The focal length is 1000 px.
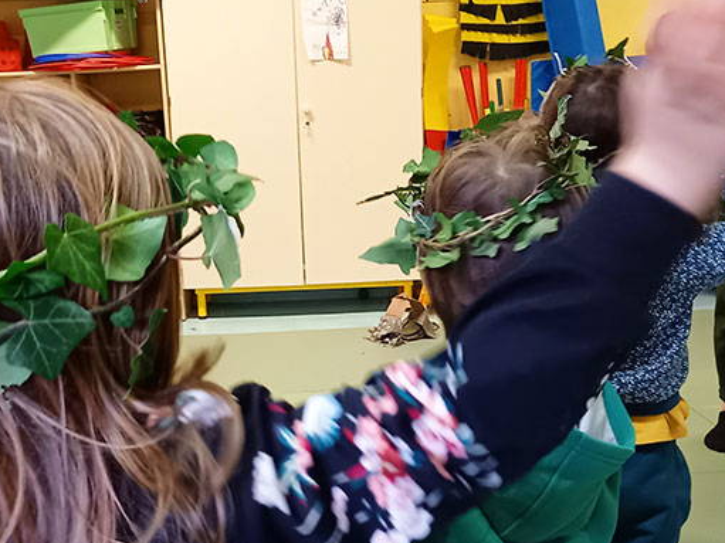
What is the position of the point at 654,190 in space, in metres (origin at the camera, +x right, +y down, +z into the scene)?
(0.16, -0.05, 0.57)

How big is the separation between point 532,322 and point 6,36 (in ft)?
16.6

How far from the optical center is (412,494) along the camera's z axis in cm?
62

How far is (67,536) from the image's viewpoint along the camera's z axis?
0.65 metres

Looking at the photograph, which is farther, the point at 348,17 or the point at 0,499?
the point at 348,17

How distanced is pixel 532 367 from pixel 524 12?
506cm

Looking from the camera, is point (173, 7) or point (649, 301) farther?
point (173, 7)

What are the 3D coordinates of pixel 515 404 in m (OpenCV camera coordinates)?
(0.09, 0.08, 0.58)

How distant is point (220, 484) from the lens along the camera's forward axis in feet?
2.16

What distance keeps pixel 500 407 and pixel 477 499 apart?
8 centimetres

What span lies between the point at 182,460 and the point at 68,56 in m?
4.57

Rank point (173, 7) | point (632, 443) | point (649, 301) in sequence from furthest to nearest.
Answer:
point (173, 7)
point (632, 443)
point (649, 301)

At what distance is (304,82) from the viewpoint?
4.93 metres

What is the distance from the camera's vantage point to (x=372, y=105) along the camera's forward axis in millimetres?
4963

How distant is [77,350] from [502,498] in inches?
18.6

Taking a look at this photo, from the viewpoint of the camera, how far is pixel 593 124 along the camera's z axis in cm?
142

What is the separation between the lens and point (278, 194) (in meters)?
5.02

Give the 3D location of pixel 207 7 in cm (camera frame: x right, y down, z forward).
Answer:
(-74, -126, 486)

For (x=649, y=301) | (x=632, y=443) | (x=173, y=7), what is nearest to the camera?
(x=649, y=301)

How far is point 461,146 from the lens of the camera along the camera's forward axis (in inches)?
50.1

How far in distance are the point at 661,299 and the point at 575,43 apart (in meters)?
3.28

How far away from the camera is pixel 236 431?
67 cm

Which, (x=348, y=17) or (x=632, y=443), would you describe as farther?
(x=348, y=17)
